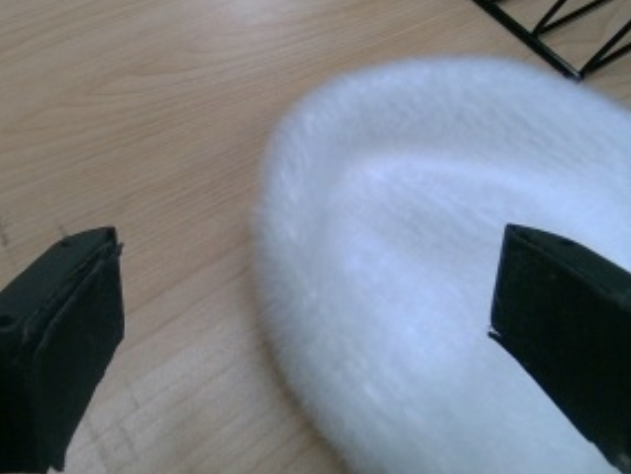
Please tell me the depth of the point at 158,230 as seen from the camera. The point at 158,230 sits about 0.188 m away.
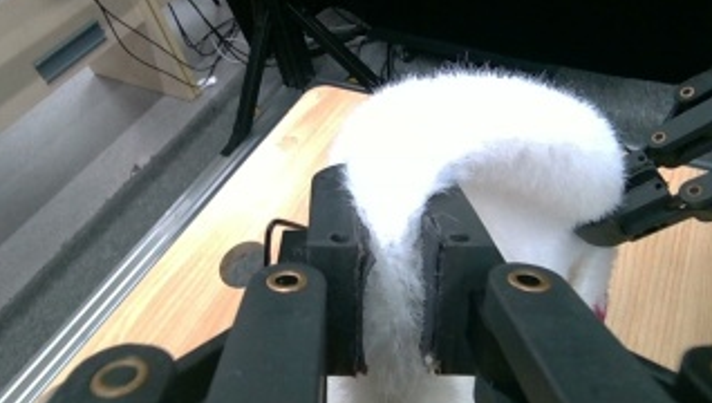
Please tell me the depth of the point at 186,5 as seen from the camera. The point at 186,5 sits about 1.981 m away.
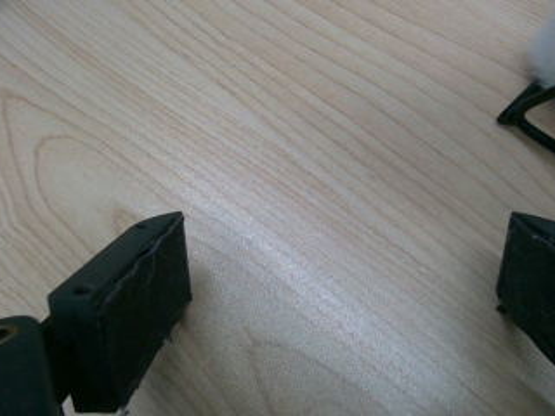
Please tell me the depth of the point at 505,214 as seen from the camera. The point at 505,214 sits about 0.105 m away.
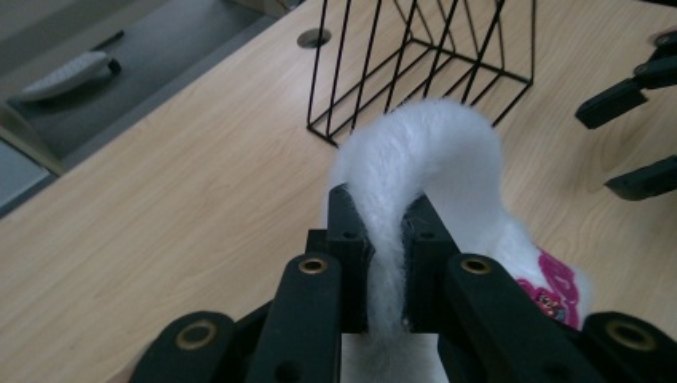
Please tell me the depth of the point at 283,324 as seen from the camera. The point at 283,324 sits about 0.055 m away.
